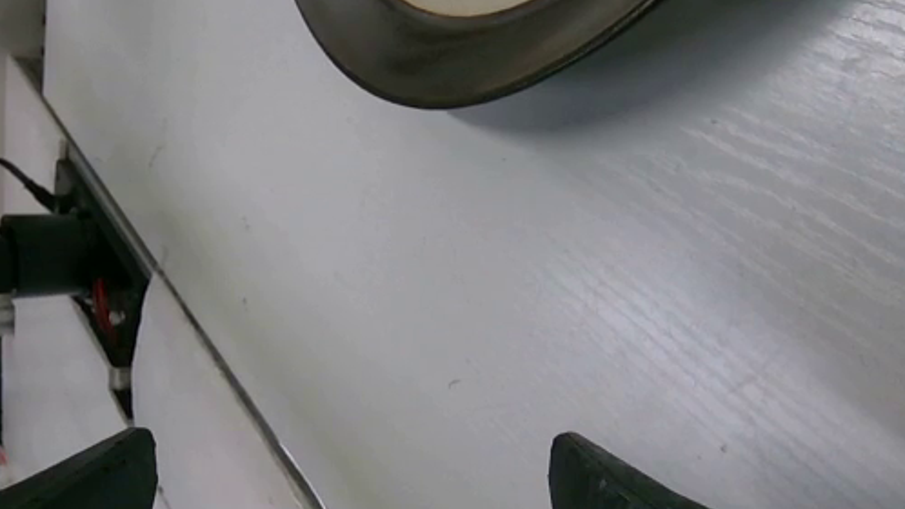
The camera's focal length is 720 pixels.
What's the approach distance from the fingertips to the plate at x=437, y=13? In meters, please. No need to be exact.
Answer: 0.14
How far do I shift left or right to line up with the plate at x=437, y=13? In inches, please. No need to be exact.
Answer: right: 1
